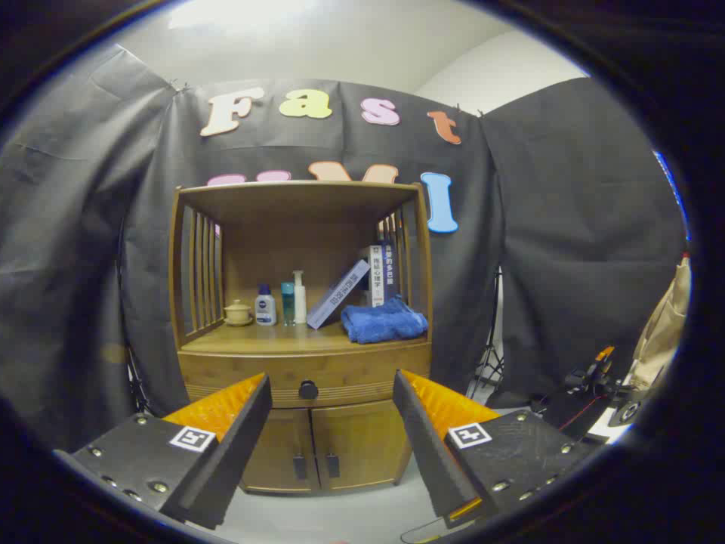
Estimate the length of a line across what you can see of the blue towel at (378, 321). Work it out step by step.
Real size ≈ 17.0 cm
Opposite edges: (346, 328), (421, 313)
Apparent size = √((421 - 346)² + (328 - 313)²) = 76 px
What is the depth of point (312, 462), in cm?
44.9
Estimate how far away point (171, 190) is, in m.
0.714
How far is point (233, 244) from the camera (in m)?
0.813
